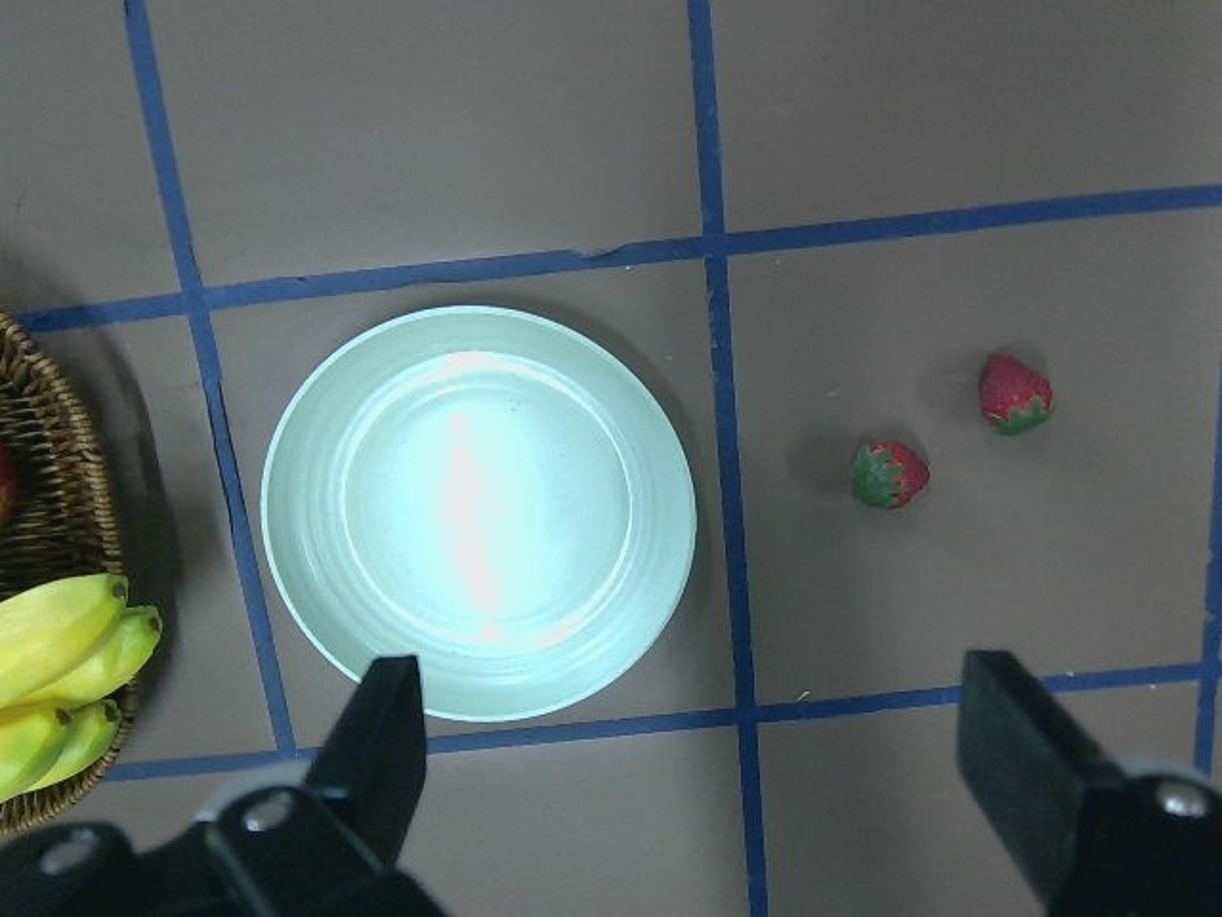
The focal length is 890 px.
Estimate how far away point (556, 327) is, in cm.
38.8
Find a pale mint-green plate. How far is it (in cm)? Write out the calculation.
Location: (478, 507)
Edge pixels: (282, 422), (676, 601)
Span in the image = sqrt((676 - 282)^2 + (601 - 422)^2) = 433 px
Actual span: about 19.7 cm
Depth = focal length * actual span / span in the image = 890 * 19.7 / 433 = 40.5 cm
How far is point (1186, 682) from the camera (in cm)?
45.9
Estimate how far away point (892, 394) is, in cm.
42.2
